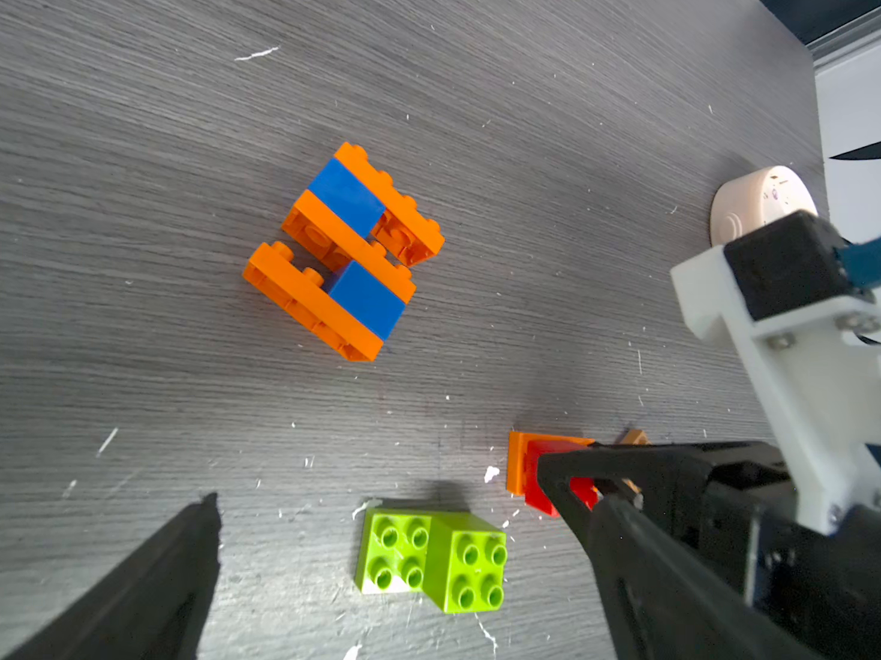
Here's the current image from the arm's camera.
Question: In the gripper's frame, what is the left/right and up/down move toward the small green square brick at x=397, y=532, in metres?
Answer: 0.002 metres right, 0.085 metres down

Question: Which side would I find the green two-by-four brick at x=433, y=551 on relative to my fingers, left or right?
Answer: Right

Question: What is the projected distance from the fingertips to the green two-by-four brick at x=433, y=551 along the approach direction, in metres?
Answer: 0.057 metres

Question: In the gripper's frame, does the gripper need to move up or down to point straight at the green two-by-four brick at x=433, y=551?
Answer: Down

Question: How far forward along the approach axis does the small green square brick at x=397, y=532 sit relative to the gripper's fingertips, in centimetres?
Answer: 5.9 centimetres

